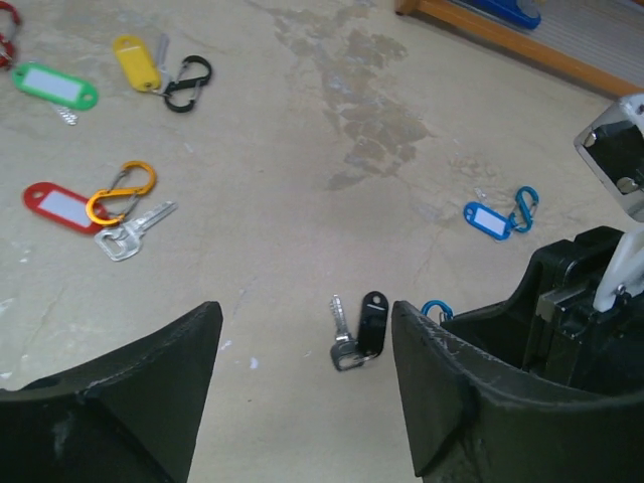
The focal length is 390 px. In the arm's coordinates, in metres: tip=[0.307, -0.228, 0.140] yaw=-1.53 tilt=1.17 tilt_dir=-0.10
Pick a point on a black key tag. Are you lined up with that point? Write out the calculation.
Black key tag: pixel (374, 312)
Spot straight below the gripper: (255, 337)
Gap right in the image ≈ 0.086 m
Gap up in the image ≈ 0.021 m
Image right, in the arm's axes = (cos(yaw), sin(yaw)) = (cos(-1.53), sin(-1.53)) = (0.041, -0.999)
Image up, in the arm's axes = (-sin(yaw), cos(yaw)) = (0.999, 0.041)
Move = gap right × image right + gap up × image up = 0.086 × (0.041, -0.999) + 0.021 × (0.999, 0.041) = (0.025, -0.085) m
Target = tip + move = (0.307, -0.228) + (0.025, -0.085) = (0.332, -0.313) m
Distance to move = √(0.025² + (-0.085)²) = 0.089 m
Lined up (within 0.02 m)? 0.089 ≥ 0.02, so no
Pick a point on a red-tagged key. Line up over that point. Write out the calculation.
Red-tagged key: pixel (47, 200)
Spot straight below the gripper: (255, 337)
Gap right in the image ≈ -0.133 m
Gap up in the image ≈ 0.078 m
Image right, in the arm's axes = (cos(yaw), sin(yaw)) = (cos(-1.53), sin(-1.53)) = (0.041, -0.999)
Image up, in the arm's axes = (-sin(yaw), cos(yaw)) = (0.999, 0.041)
Move = gap right × image right + gap up × image up = -0.133 × (0.041, -0.999) + 0.078 × (0.999, 0.041) = (0.072, 0.136) m
Target = tip + move = (0.307, -0.228) + (0.072, 0.136) = (0.379, -0.092) m
Distance to move = √(0.072² + 0.136²) = 0.154 m
Lined up before moving (within 0.02 m)? 0.154 ≥ 0.02, so no
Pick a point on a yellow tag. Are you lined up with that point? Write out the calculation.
Yellow tag: pixel (131, 50)
Spot straight below the gripper: (255, 337)
Gap right in the image ≈ -0.102 m
Gap up in the image ≈ 0.199 m
Image right, in the arm's axes = (cos(yaw), sin(yaw)) = (cos(-1.53), sin(-1.53)) = (0.041, -0.999)
Image up, in the arm's axes = (-sin(yaw), cos(yaw)) = (0.999, 0.041)
Move = gap right × image right + gap up × image up = -0.102 × (0.041, -0.999) + 0.199 × (0.999, 0.041) = (0.195, 0.110) m
Target = tip + move = (0.307, -0.228) + (0.195, 0.110) = (0.502, -0.118) m
Distance to move = √(0.195² + 0.110²) = 0.224 m
Lined up (within 0.02 m)? 0.224 ≥ 0.02, so no
